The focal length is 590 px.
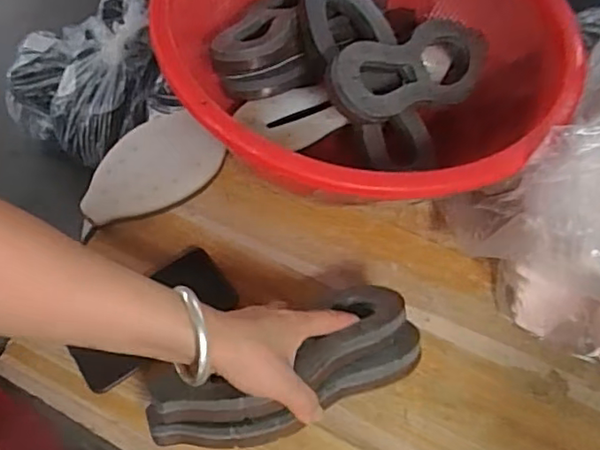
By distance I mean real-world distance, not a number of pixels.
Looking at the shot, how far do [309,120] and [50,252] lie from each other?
343 mm

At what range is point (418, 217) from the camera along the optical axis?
0.620 metres

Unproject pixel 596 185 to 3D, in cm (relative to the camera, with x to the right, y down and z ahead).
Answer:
(22.3, -2.9, 47.7)

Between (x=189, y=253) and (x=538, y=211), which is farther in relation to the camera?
(x=189, y=253)

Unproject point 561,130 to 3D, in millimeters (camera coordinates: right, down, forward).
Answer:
(203, -74, 491)

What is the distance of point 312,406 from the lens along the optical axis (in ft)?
1.411

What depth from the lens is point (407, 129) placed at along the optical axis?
0.616 metres

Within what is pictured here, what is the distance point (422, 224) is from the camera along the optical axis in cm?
61.6

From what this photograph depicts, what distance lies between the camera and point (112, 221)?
0.607 meters

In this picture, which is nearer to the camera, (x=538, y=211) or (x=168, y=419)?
(x=168, y=419)

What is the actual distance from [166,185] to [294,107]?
6.31 inches

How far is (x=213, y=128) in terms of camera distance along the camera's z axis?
476mm

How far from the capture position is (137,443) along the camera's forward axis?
49.4 cm

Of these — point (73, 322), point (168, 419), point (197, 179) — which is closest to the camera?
point (73, 322)

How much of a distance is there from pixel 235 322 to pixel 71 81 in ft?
3.562

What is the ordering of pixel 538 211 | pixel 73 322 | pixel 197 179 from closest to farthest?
pixel 73 322, pixel 538 211, pixel 197 179

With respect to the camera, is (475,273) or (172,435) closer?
(172,435)

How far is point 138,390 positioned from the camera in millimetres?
521

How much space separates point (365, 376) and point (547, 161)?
0.223 metres

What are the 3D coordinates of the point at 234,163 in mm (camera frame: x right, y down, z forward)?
(-72, -66, 634)

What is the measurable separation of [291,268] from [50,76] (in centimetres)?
101.0

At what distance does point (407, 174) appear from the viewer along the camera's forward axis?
476 millimetres

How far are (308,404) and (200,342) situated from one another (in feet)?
0.315
